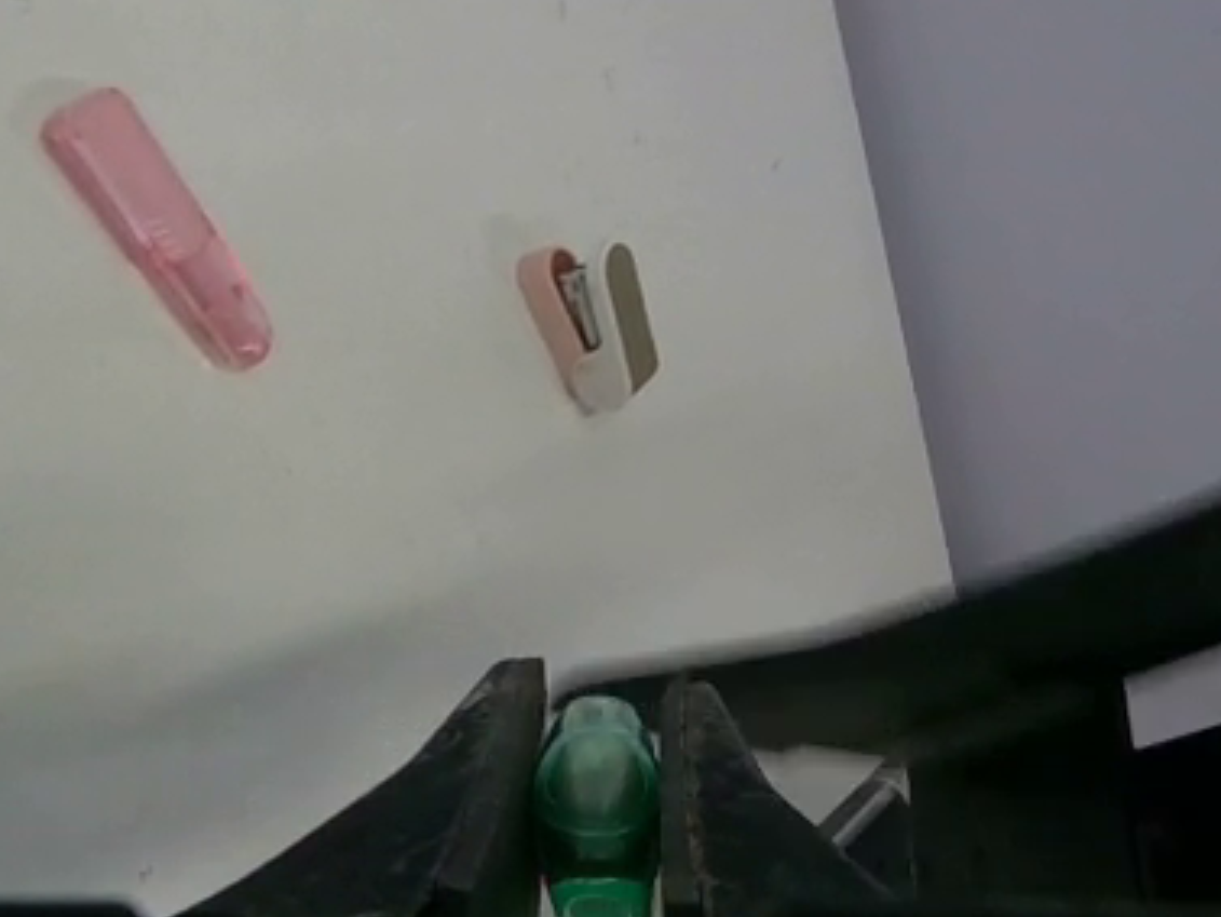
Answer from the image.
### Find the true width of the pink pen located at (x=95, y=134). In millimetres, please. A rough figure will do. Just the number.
25

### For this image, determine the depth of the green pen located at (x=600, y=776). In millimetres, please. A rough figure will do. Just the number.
116

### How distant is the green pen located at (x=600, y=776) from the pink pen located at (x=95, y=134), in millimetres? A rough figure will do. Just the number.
299

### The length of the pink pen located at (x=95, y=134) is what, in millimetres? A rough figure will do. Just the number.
85

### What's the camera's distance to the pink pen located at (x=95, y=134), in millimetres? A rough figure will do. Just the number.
340

